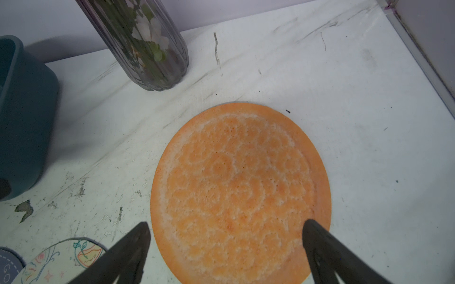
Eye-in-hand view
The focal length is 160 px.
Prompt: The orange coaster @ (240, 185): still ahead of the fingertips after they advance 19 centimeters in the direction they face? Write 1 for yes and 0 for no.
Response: 0

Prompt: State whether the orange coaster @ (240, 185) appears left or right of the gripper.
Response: Right

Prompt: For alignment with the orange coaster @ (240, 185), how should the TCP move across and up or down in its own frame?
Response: Right 1.9 centimeters, down 4.9 centimeters

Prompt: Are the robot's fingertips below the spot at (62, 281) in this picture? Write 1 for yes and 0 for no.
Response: 0

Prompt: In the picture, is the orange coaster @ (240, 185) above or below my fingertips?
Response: Above

